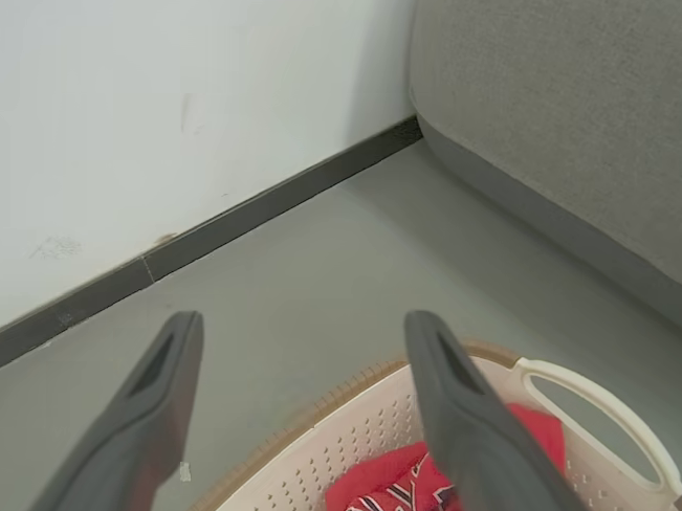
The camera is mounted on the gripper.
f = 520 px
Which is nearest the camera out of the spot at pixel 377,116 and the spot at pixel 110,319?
the spot at pixel 110,319
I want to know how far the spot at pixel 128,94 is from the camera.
453 millimeters
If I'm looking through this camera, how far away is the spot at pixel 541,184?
507 millimeters
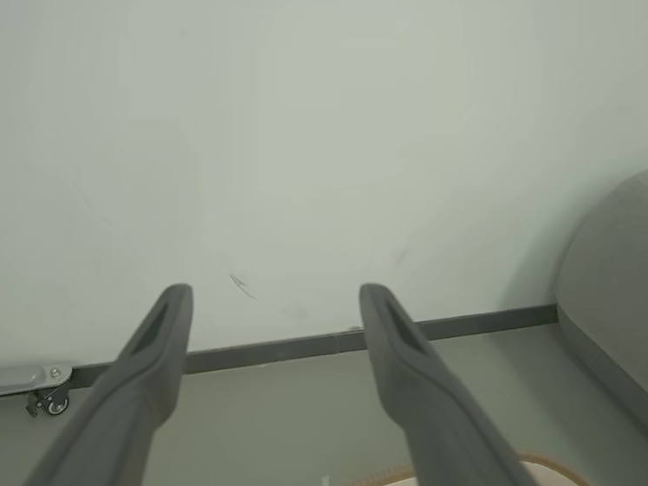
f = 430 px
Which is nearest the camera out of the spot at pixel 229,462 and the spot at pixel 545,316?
the spot at pixel 229,462
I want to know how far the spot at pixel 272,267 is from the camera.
662 millimeters
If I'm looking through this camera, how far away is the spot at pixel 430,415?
75 millimeters
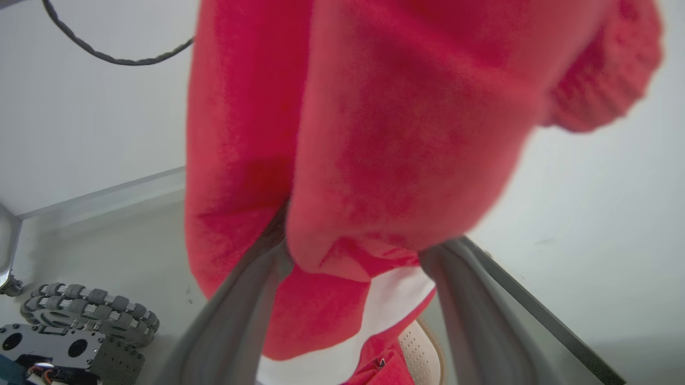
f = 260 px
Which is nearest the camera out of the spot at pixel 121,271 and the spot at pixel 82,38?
the spot at pixel 82,38
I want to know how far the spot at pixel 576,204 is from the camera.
467 millimeters
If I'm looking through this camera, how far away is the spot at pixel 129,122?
707 millimeters
